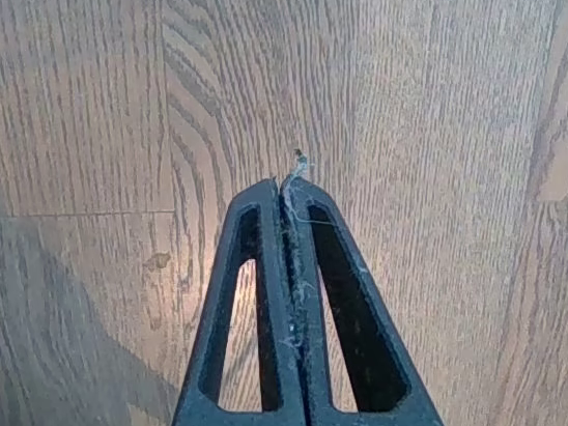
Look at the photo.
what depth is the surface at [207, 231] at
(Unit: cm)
Roughly 47.5 cm from the viewpoint.
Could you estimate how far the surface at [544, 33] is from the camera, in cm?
It's 43.6 cm away.
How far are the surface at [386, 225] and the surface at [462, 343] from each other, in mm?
I'd say 118 mm.
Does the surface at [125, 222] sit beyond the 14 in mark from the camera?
Yes
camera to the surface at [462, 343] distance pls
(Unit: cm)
The surface at [462, 343] sits about 52.0 cm away.
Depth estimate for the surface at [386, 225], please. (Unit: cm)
Roughly 47.9 cm from the viewpoint.
